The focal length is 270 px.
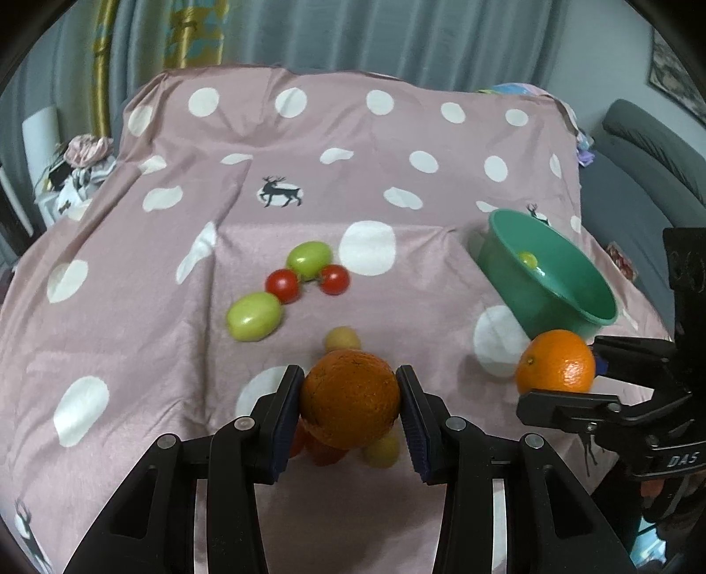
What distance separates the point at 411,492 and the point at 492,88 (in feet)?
3.319

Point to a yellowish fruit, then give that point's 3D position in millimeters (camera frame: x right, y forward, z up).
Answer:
(382,450), at (19, 144, -88)

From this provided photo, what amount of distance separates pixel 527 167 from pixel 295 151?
57.3 centimetres

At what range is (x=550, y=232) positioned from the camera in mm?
317

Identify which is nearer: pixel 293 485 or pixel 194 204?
pixel 293 485

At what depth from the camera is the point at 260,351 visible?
20.2 cm

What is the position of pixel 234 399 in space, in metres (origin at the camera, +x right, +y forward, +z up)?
(-0.081, 0.170, -0.069)

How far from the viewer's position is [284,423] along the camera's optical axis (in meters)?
0.082

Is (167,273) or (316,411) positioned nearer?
(316,411)

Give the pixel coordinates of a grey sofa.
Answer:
(652, 159)

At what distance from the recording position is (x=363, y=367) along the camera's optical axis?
10.1 centimetres

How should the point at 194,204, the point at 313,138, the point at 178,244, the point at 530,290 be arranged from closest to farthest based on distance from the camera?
the point at 530,290 → the point at 178,244 → the point at 194,204 → the point at 313,138

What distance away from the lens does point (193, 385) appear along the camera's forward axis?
145 mm

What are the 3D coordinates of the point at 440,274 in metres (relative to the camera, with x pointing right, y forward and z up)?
(0.099, 0.289, 0.030)

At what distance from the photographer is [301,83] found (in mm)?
437

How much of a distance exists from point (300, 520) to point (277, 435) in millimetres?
101

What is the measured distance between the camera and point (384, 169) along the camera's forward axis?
48.7cm

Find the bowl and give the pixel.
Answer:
[573, 304]

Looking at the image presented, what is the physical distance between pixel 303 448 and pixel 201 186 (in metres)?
0.397

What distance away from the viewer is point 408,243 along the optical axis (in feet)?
1.029
